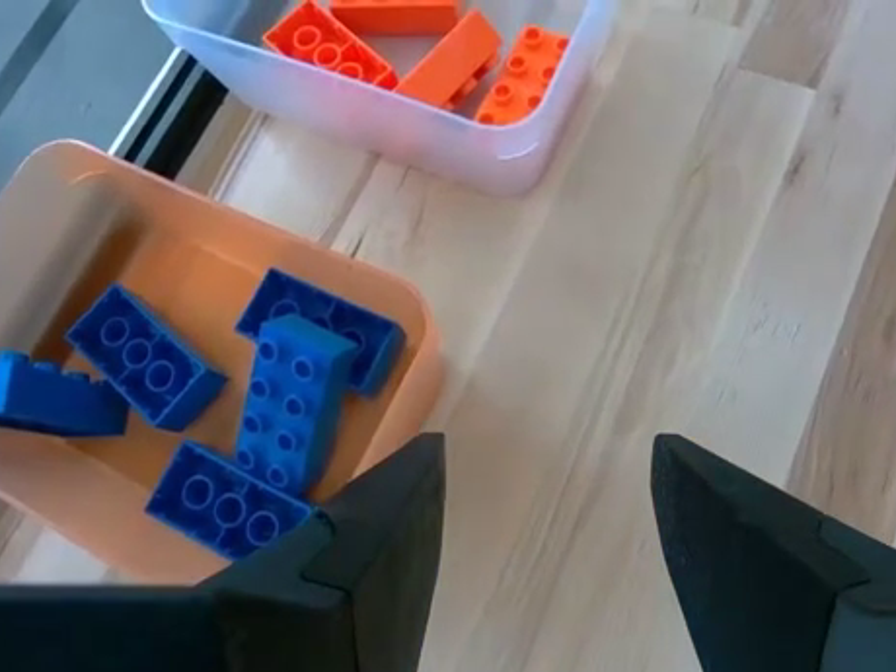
Prompt: Were the blue studded plastic brick at (14, 392) dragged directly away from the gripper, would it drift right or left in this view?
Response: left

Prompt: From the wrist camera's view, on which side of the gripper, left or right, could another object sit while sharing the blue block at (127, 341)'s side?
Response: left

Prompt: To push the blue studded plastic brick at (14, 392) off the nearer of the photo's left and right edges, which side of it do I poke, right or left?
Response: right

